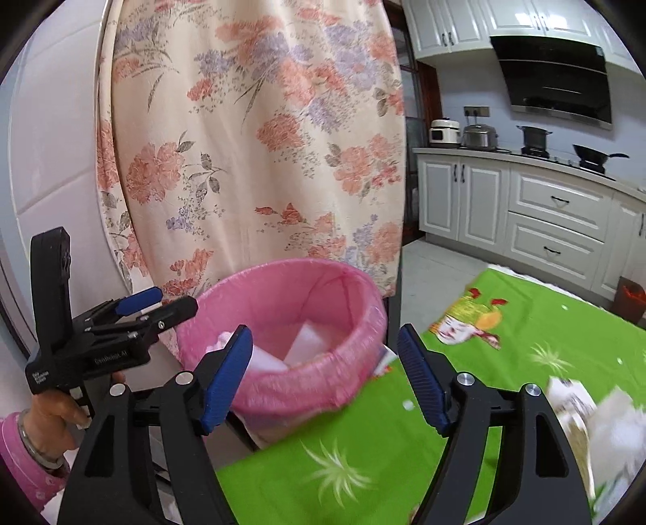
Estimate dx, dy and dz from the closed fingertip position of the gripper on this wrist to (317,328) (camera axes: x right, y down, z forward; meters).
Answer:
(-0.012, 0.062, 0.262)

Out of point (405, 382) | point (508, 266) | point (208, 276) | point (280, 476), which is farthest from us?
point (508, 266)

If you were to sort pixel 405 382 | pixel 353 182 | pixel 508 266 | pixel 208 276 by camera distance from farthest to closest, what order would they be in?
pixel 508 266, pixel 353 182, pixel 208 276, pixel 405 382

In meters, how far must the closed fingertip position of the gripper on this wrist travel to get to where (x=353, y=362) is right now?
0.086

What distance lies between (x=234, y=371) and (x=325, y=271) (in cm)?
27.8

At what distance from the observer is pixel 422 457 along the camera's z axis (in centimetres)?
16.0

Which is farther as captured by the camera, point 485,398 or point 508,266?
point 508,266

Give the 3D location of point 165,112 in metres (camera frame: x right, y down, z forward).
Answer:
(-0.247, -0.240, 0.273)

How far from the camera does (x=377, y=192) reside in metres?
0.584

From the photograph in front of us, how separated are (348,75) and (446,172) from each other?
55.92 inches

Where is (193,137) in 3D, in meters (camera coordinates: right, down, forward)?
(-0.218, -0.216, 0.333)

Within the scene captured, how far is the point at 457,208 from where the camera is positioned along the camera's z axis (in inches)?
63.02

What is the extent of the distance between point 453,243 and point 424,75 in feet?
5.180

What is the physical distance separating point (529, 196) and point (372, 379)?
156.7 centimetres

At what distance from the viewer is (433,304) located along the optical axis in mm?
1298

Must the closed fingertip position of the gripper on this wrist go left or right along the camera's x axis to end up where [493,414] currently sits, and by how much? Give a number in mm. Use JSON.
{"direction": "right", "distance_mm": 55}

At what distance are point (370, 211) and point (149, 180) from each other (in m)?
0.479

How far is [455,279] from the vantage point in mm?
1476

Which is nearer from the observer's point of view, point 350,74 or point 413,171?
point 350,74

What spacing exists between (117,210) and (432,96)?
2.466m

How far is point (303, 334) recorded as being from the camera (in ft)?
1.244

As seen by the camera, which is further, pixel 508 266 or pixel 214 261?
pixel 508 266

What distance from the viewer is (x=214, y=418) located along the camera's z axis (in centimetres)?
6.5

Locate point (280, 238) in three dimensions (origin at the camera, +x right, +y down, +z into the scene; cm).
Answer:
(-8.6, -5.5, 48.1)

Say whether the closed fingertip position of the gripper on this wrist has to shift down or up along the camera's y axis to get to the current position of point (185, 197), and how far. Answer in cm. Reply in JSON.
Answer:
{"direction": "up", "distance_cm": 14.9}

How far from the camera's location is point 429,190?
174.3 cm

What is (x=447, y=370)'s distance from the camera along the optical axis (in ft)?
0.259
